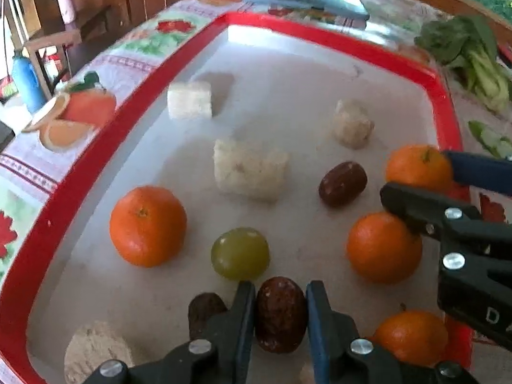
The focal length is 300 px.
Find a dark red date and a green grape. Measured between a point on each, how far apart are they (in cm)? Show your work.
Dark red date: pixel (280, 314), depth: about 10.6 cm
Green grape: pixel (240, 253), depth: about 12.0 cm
Difference in the image plane: about 2.7 cm
Depth difference = 12.0 - 10.6 = 1.4 cm
Straight-line distance = sqrt(difference in the image plane^2 + depth difference^2) = sqrt(2.7^2 + 1.4^2) = 3.0 cm
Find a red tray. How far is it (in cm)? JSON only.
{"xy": [444, 94], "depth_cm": 19.5}
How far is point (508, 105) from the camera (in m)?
0.272
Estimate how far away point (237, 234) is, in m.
0.123
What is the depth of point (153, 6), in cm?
100.2
